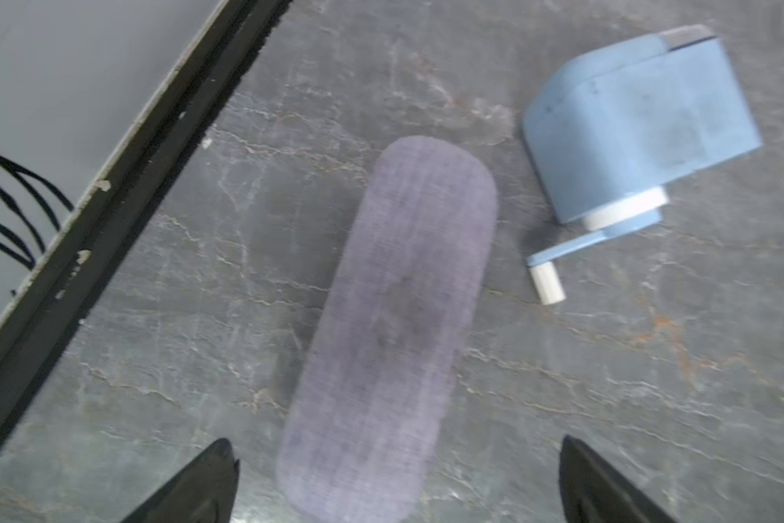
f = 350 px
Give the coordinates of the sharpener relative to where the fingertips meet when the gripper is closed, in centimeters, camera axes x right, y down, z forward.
[10.3, -10.4, 5.2]
